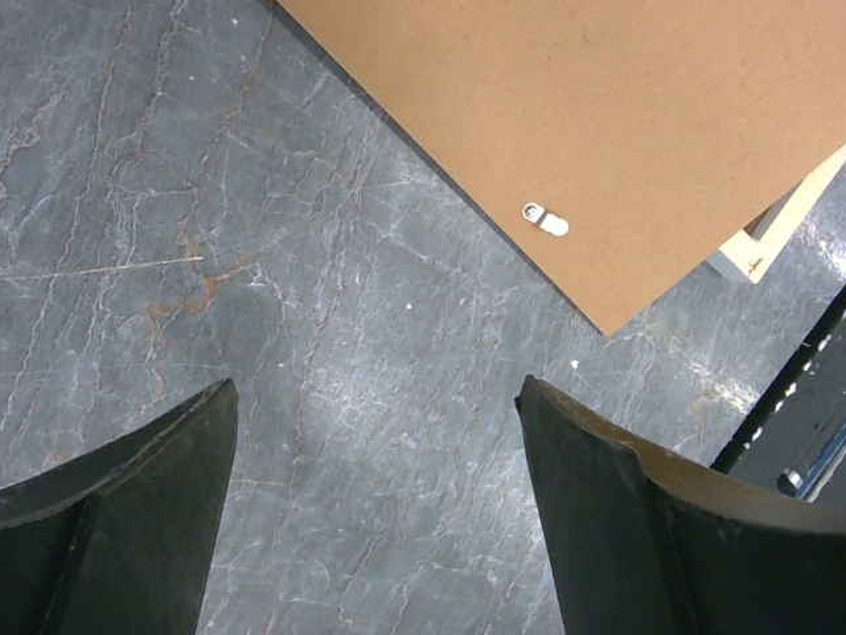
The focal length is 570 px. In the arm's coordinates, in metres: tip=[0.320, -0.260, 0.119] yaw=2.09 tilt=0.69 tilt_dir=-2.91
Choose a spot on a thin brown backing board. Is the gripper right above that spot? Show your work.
Thin brown backing board: at (640, 113)
Spot straight below the gripper: (325, 308)
Offset right in the picture ~ 0.135 m
Offset up in the picture ~ 0.084 m
Picture right, in the arm's axes = (cos(yaw), sin(yaw)) = (cos(2.09), sin(2.09)) = (-0.496, 0.868)
Picture up, in the arm's axes = (-sin(yaw), cos(yaw)) = (-0.868, -0.496)
Move = offset right * picture right + offset up * picture up = 0.135 * (-0.496, 0.868) + 0.084 * (-0.868, -0.496) = (-0.140, 0.076) m
New position = tip + move = (0.320, -0.260) + (-0.140, 0.076) = (0.180, -0.184) m
Length of the move = sqrt((-0.140)**2 + 0.076**2) = 0.159 m
Lined up (within 0.02 m)? 0.159 >= 0.02, so no
